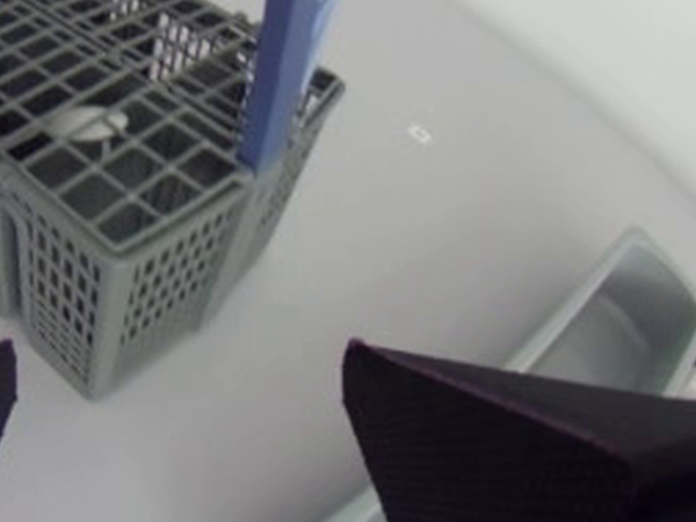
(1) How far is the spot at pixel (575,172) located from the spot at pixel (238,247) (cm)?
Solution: My estimate is 38.1cm.
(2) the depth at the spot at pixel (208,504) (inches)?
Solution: The spot at pixel (208,504) sits about 10.2in away.
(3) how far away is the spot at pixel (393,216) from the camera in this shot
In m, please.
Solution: The depth is 0.416m.
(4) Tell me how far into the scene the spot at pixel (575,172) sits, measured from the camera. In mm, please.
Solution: Its depth is about 543mm.
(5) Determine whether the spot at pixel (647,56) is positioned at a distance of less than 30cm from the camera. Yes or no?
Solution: no
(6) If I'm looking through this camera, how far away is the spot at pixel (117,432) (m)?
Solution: The depth is 0.262m.
